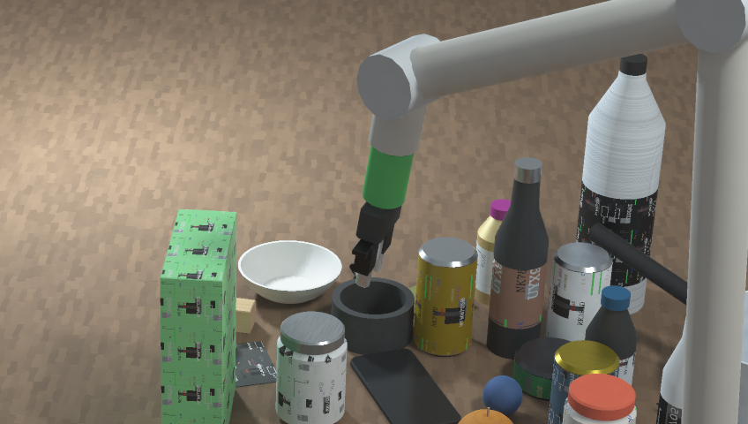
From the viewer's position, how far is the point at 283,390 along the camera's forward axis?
2.001 metres

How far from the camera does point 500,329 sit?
2146 mm

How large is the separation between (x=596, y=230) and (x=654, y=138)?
0.407 feet

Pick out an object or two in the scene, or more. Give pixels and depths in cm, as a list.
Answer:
- bottle (624, 170): 216.4 cm
- bowl (289, 270): 230.2 cm

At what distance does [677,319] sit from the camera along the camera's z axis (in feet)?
7.390

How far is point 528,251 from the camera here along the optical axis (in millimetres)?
2094

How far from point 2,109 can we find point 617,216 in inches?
37.81

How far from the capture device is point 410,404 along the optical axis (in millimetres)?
2052

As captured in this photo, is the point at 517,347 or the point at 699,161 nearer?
the point at 699,161

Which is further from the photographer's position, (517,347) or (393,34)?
(393,34)

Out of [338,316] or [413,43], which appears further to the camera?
[338,316]

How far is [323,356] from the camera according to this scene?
1.973m

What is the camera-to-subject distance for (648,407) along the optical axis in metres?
2.080

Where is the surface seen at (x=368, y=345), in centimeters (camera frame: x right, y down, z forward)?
(-0.6, 15.0, 214.6)

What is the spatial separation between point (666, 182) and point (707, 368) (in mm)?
994

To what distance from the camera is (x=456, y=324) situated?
2.134 m

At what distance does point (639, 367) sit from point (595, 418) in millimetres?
365

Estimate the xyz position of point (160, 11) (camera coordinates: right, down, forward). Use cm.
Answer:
(-33.9, -31.8, 304.9)
